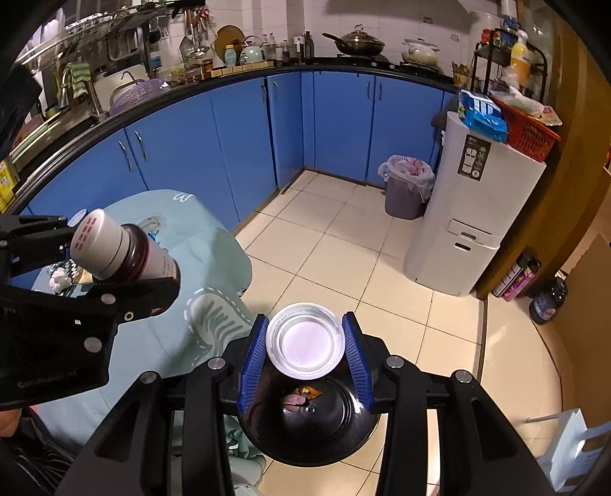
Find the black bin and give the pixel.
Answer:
[313, 420]

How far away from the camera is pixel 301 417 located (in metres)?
0.444

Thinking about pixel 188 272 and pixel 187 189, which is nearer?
pixel 188 272

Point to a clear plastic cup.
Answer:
(305, 345)

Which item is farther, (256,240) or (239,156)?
(256,240)

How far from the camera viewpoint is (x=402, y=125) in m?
1.065

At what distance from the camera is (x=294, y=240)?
116.4 centimetres

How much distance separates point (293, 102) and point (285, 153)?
322 mm

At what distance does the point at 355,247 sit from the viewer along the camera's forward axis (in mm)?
1127

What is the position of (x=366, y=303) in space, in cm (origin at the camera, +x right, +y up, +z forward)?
(24.9, -17.9, 91.9)

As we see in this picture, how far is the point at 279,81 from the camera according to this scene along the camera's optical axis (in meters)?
0.961

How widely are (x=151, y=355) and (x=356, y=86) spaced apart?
140.9cm

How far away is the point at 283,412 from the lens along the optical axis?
0.453m

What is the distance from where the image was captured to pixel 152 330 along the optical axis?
0.725 ft

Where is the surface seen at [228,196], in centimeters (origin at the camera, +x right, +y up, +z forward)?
(-36.1, 29.5, 103.8)

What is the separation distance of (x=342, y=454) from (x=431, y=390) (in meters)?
0.285

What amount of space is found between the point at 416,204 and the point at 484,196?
24.00 inches

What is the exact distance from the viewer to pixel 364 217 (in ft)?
4.168

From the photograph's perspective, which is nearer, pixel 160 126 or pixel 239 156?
pixel 160 126
